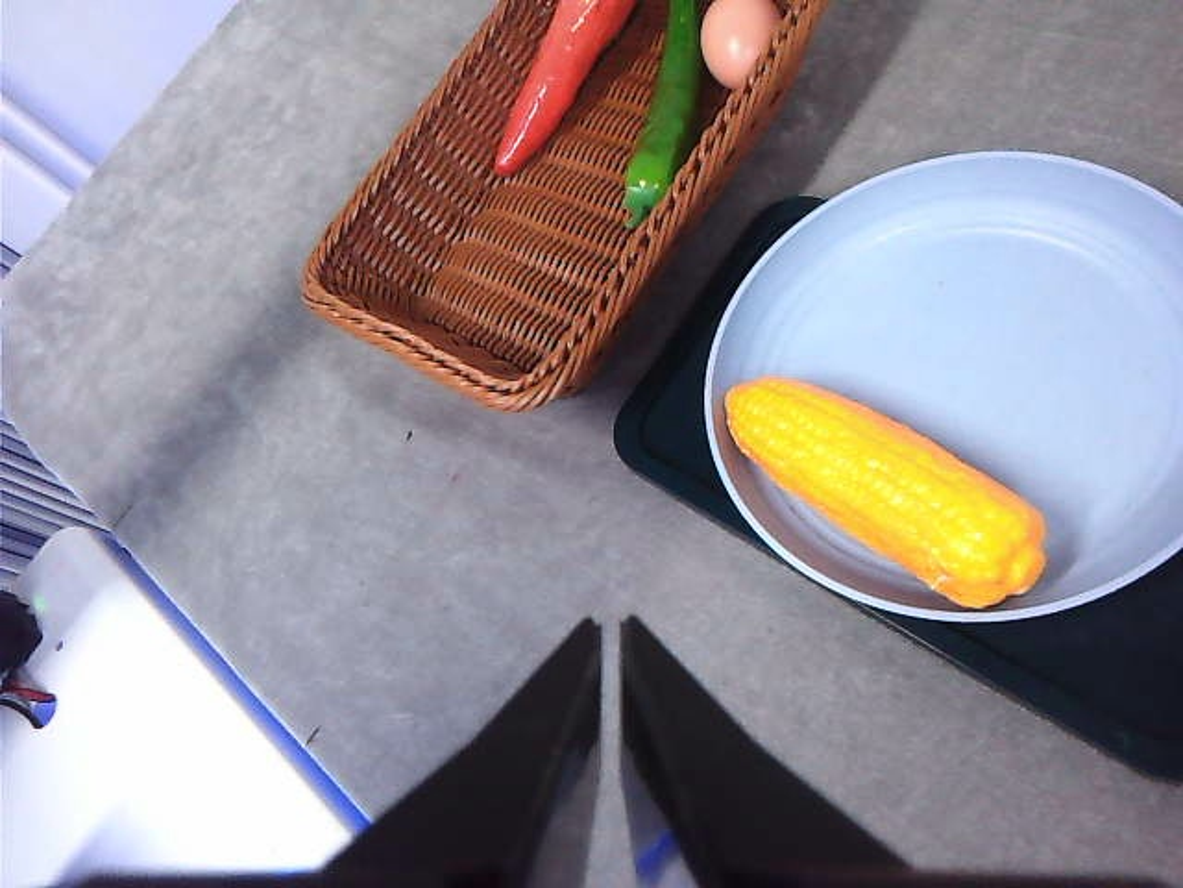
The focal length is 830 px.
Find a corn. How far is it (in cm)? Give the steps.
Location: (886, 487)
Opposite edges: (732, 389), (1036, 581)
Size in the image = √((1036 - 732)² + (581 - 389)²) = 360 px
Real size ≈ 13.2 cm
Depth = focal length × real size / size in the image = 830 × 13.2 / 360 = 30.4 cm
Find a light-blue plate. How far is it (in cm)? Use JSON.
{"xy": [1037, 276], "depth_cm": 34.4}
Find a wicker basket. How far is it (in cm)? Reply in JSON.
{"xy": [498, 276], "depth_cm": 46.4}
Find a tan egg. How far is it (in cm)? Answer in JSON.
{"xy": [742, 32], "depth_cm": 41.4}
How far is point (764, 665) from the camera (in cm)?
33.2
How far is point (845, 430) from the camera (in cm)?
31.1
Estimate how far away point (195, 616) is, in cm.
45.9
